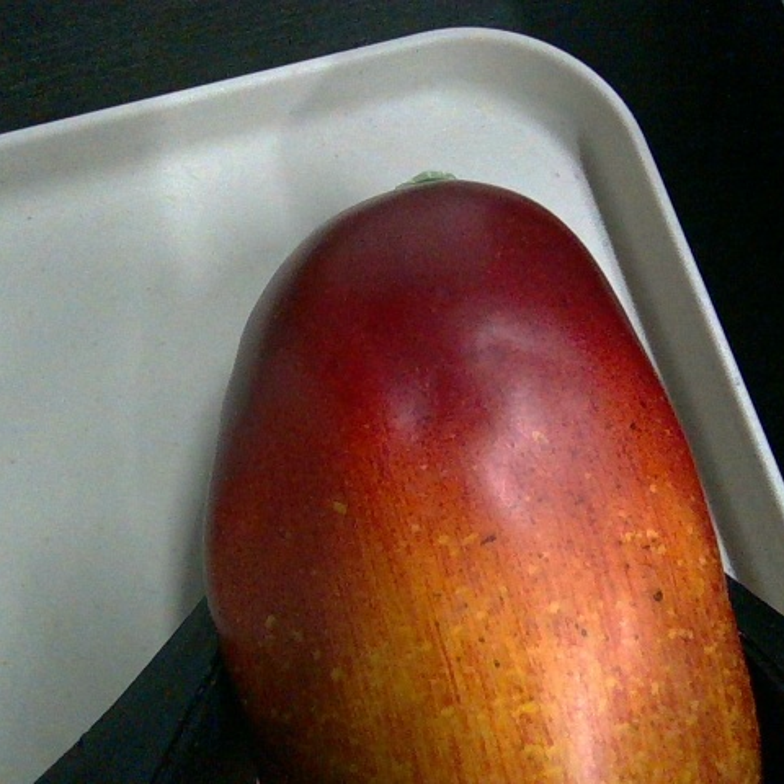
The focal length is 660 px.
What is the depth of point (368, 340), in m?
0.069
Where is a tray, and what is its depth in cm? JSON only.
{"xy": [31, 327], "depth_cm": 12.1}
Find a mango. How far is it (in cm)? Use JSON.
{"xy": [471, 489], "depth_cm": 6.2}
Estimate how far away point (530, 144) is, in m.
0.126
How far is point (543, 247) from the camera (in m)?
0.076
